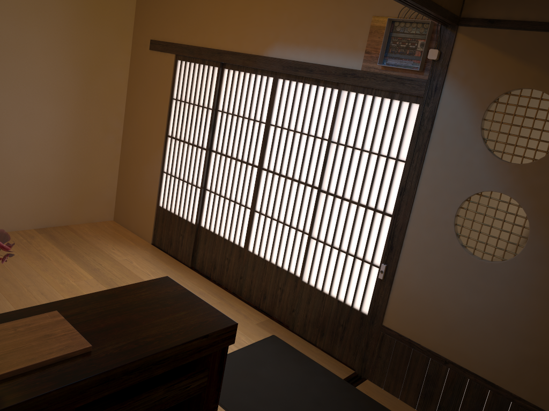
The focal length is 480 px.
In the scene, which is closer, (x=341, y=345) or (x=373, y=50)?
(x=373, y=50)

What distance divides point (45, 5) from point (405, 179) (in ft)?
12.0

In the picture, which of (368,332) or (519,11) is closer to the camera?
(519,11)

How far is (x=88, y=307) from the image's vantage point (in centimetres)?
184

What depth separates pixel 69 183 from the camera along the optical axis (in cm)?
509

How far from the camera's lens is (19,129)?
4.56 m

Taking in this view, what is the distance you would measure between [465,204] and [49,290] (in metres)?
3.54

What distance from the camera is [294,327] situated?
3.86m

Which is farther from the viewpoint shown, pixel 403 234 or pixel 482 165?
pixel 403 234

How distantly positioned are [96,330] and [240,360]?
5.98 feet

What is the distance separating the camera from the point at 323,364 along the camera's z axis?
11.4ft

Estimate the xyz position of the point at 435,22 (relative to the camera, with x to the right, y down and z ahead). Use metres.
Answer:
(0.99, -1.04, 2.93)

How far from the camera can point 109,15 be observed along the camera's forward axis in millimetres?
4884

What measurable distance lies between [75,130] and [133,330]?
12.4 ft

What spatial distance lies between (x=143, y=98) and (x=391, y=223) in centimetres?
311

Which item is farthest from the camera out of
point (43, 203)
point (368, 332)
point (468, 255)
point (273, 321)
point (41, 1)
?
point (43, 203)

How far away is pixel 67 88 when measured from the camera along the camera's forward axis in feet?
15.7

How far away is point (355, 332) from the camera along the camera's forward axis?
11.4 feet

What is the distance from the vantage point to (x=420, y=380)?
3.13 metres

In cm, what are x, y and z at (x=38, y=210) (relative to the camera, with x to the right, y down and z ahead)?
(-245, 20, 493)

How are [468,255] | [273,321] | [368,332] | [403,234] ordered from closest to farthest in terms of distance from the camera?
[468,255], [403,234], [368,332], [273,321]

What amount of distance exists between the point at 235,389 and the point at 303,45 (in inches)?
98.2

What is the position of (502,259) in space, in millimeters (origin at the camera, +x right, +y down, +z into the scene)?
(1331, 395, 2774)
